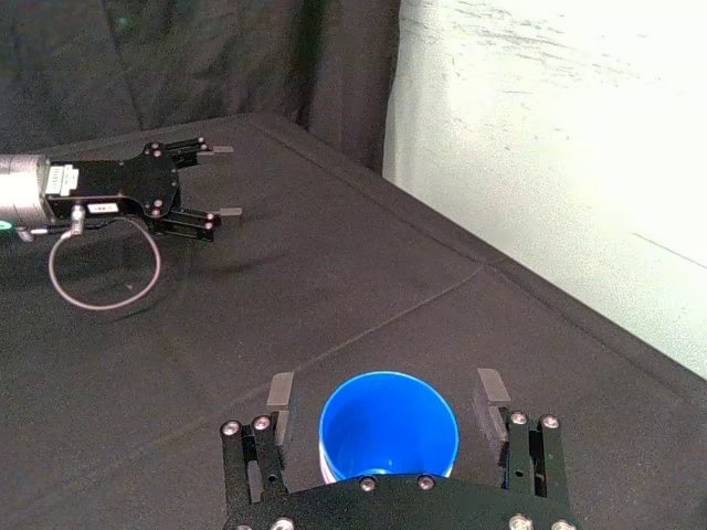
Q: Estimate how far the surface at [513, 305] lies from the blue cup at [389, 424] in the physical scene. Roughly is fine.
A: 0.22 metres
Q: Estimate how far the surface at [554, 374] lies from the surface at [369, 86] in the physical scene. Roughly is fine.
A: 0.64 metres
Q: Estimate how far the surface at [147, 222] lies from the surface at [466, 239] in the physical scene. Roughly is fine.
A: 0.34 metres
Q: Estimate how far the surface at [111, 428] lies from the surface at [365, 501] in the physical scene. Roughly is fine.
A: 0.26 metres
Q: In this picture, how far from the camera is the blue cup at [389, 424]? Roughly is fine.
A: 0.25 metres
Q: How far off is the surface at [111, 428] from whoever took this picture? Roughly is fine.
A: 0.31 metres
